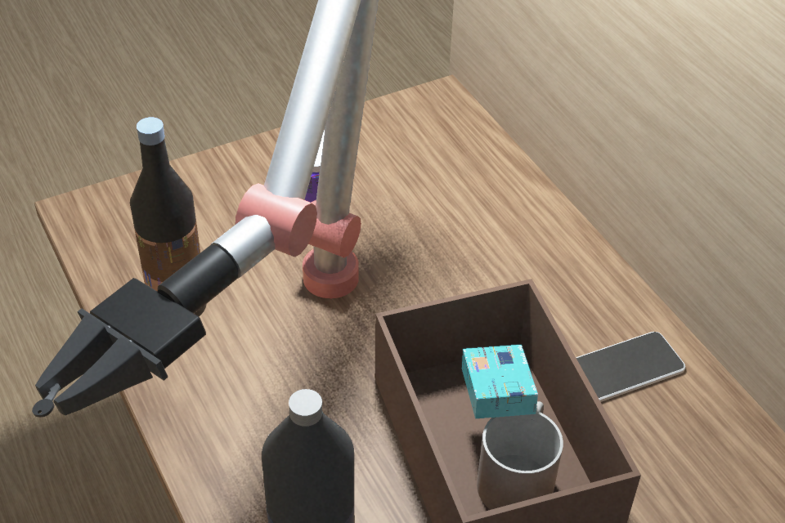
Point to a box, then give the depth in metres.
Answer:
(499,382), 1.332 metres

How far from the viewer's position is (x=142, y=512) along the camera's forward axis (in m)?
2.055

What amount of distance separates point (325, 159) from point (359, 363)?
261 millimetres

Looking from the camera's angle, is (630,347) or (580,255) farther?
(580,255)

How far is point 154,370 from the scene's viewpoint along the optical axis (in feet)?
3.520

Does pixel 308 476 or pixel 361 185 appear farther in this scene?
pixel 361 185

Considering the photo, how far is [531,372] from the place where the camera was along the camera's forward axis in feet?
4.916

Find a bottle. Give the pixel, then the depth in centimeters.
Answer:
(162, 211), 140.9 centimeters

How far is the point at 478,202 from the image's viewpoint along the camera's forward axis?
5.660 ft

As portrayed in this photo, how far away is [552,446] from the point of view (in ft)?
4.423

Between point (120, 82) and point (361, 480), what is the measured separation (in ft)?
5.900

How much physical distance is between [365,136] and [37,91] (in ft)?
4.453

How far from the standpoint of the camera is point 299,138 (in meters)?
1.198

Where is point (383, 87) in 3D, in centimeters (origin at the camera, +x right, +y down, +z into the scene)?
(-2.3, -42.8, 292.4)

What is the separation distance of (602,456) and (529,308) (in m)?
0.219

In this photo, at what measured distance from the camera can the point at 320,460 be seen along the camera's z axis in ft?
3.569

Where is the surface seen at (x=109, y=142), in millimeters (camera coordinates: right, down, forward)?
(-658, -276, 2754)

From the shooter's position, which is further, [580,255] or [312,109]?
[580,255]

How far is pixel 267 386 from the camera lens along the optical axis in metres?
1.477
